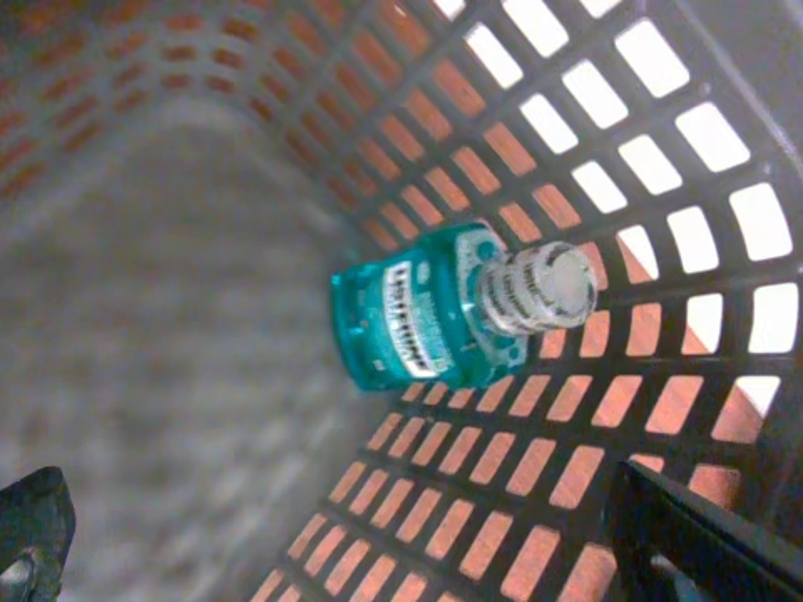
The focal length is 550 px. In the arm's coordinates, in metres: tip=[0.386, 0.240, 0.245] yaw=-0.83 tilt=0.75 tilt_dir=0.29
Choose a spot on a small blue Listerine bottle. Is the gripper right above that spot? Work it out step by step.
Small blue Listerine bottle: pixel (439, 308)
Where the gripper would land: (185, 435)
Offset right in the image ≈ 0.087 m
Offset up in the image ≈ 0.058 m
Image right, in the arm's axes = (cos(yaw), sin(yaw)) = (cos(-0.83), sin(-0.83)) = (0.675, -0.738)
Image up, in the arm's axes = (-sin(yaw), cos(yaw)) = (0.738, 0.675)
Move = offset right × image right + offset up × image up = 0.087 × (0.675, -0.738) + 0.058 × (0.738, 0.675) = (0.102, -0.025) m
Target = tip + move = (0.386, 0.240) + (0.102, -0.025) = (0.488, 0.215) m
Length of the move = √(0.102² + (-0.025)²) = 0.105 m
Lined up (within 0.02 m)? 0.105 ≥ 0.02, so no
